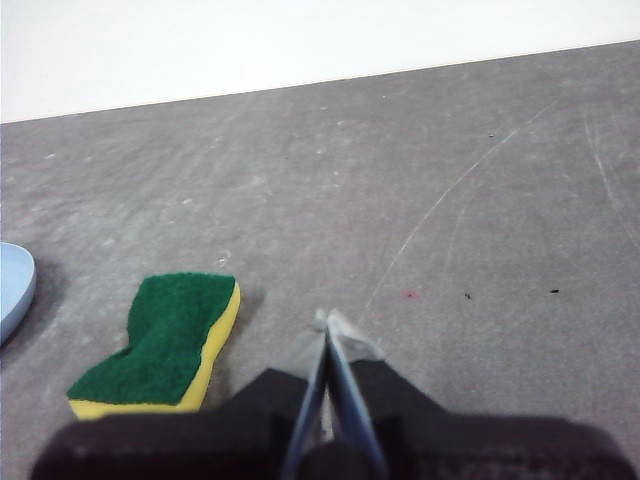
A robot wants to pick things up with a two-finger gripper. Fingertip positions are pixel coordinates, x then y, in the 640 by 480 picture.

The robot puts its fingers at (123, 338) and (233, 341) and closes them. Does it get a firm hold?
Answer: Yes

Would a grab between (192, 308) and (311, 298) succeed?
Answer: No

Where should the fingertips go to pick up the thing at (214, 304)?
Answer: [[118, 341], [238, 338]]

